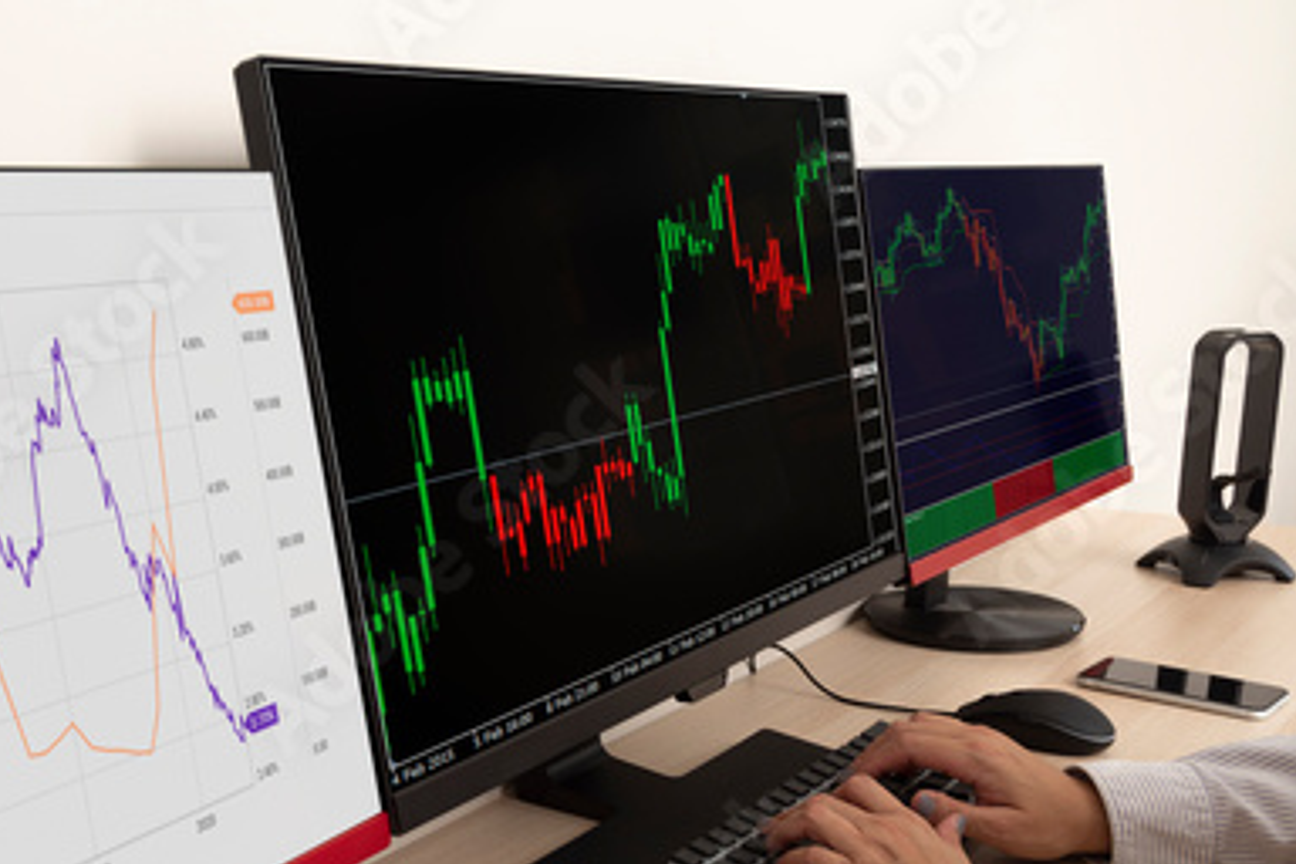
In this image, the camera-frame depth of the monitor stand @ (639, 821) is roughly 114.1 cm.
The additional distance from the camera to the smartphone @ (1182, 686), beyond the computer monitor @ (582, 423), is 24.5 cm.
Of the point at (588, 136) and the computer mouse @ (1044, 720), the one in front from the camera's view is the point at (588, 136).
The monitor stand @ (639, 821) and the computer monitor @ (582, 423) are 24.3 cm apart.
